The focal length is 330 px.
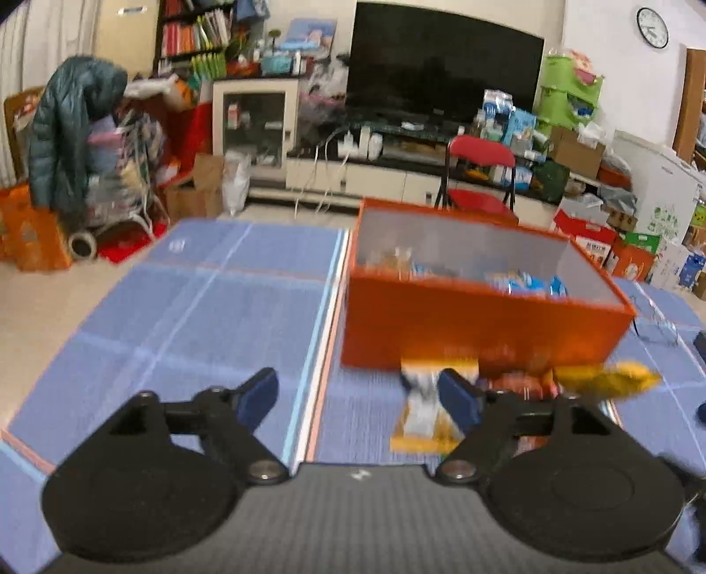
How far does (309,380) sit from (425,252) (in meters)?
0.219

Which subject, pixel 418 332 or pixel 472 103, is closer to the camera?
pixel 418 332

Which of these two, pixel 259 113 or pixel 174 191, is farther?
pixel 259 113

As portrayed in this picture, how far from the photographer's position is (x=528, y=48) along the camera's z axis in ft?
3.952

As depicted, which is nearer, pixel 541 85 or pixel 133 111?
pixel 133 111

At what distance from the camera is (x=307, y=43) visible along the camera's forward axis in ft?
4.900

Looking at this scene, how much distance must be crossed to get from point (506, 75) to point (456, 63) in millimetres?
274

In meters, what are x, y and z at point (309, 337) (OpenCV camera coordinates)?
(-0.056, 0.043, 0.327)

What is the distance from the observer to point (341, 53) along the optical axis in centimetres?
163.7

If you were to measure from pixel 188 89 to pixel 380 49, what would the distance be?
101.9 centimetres

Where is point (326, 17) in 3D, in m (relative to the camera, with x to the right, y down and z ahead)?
(-0.240, -1.727, 1.503)

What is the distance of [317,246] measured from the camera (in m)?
0.481

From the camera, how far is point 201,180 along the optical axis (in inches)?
49.54

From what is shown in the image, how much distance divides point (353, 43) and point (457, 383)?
184.0cm

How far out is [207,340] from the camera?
0.303 metres

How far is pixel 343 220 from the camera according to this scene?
152.8 cm

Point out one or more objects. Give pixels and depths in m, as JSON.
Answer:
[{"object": "white-and-yellow snack packet", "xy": [425, 408], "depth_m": 0.244}]

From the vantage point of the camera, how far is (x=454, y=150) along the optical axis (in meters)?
1.217
